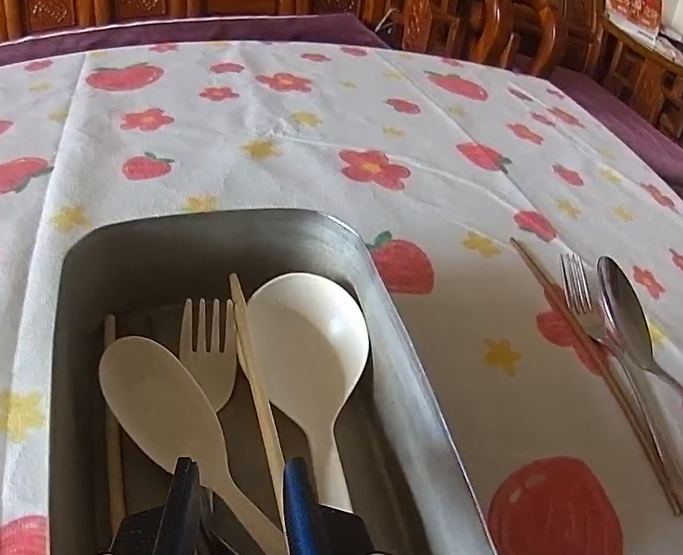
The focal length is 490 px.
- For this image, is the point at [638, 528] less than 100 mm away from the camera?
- No.
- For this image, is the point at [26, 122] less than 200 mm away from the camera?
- No.
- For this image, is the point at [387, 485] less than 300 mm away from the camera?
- Yes.
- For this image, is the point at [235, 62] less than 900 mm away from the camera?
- Yes.
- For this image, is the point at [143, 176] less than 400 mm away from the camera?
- Yes.
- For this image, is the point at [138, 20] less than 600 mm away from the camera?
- No.
